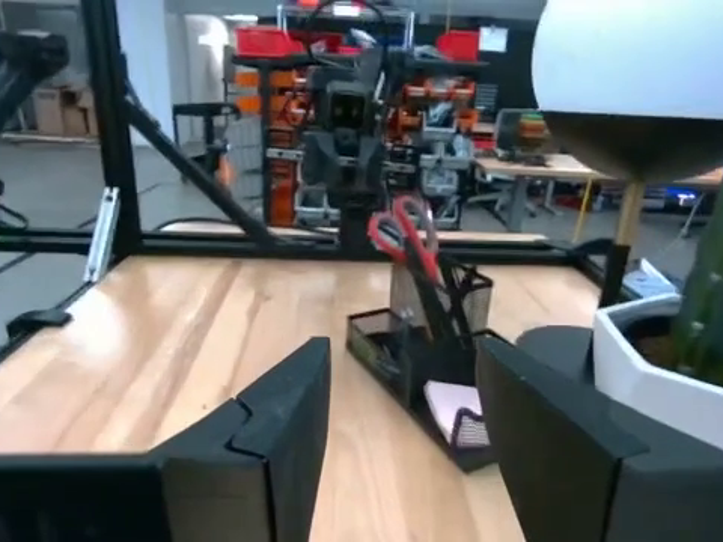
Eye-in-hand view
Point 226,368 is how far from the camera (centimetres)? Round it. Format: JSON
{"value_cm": 48}

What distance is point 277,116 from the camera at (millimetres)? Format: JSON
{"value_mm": 2488}

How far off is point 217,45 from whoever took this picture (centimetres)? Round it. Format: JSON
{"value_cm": 472}

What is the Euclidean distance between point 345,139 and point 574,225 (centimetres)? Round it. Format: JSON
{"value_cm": 385}

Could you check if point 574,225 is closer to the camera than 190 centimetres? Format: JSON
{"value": false}

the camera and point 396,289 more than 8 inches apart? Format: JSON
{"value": true}

